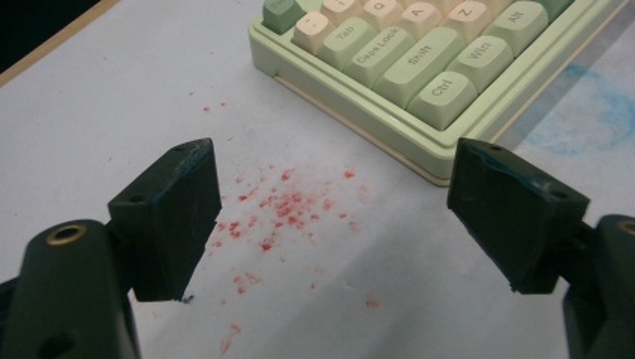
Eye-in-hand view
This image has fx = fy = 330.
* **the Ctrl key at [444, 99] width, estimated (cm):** 2.3
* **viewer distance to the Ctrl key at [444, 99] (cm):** 12.3
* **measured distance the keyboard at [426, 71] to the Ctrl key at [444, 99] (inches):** 0.7
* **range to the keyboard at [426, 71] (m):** 0.133
